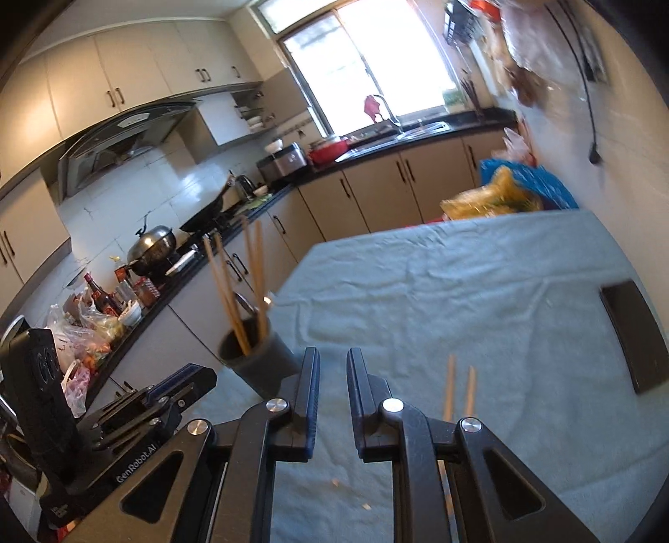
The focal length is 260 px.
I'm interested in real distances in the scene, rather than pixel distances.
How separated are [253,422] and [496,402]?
0.243 metres

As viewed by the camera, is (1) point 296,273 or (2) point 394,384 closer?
(2) point 394,384

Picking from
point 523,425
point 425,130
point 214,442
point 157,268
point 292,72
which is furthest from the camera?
point 292,72

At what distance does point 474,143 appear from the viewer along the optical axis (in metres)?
1.011

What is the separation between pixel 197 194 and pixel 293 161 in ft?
2.340

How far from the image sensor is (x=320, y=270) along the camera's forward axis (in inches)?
22.16

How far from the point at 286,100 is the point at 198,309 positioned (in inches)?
69.64

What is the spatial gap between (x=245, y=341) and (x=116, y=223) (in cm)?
140.7

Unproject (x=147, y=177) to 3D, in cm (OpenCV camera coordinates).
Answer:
(-115.7, -70.6, 121.0)

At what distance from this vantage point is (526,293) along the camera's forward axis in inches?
10.74

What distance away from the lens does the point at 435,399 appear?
236 mm

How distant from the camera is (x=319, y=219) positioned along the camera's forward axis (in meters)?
1.746

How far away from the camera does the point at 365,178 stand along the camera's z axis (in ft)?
4.634

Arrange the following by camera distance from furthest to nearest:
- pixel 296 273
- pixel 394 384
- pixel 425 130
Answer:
pixel 425 130 → pixel 296 273 → pixel 394 384

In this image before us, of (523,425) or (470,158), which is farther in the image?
(470,158)

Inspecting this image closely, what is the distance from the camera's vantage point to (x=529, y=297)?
0.266 m

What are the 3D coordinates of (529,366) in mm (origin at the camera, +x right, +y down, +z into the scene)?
(214, 84, 204)

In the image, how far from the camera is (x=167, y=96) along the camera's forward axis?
3.038ft

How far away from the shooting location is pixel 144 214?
3.975 ft

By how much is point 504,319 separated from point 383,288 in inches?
8.19

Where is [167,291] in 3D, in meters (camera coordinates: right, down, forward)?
(-0.651, 0.013, 0.883)

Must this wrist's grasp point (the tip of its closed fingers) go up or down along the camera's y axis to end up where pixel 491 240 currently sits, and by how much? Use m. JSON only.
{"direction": "up", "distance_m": 0.122}

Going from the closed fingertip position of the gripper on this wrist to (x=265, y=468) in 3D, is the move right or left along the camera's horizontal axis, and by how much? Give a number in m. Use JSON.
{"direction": "left", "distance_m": 0.018}

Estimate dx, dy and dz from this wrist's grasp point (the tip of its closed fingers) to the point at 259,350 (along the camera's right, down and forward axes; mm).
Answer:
(-80, 33, 144)

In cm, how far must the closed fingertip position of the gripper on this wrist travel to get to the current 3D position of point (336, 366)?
21.6

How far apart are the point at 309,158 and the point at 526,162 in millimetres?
1391

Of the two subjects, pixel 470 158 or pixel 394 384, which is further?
pixel 470 158
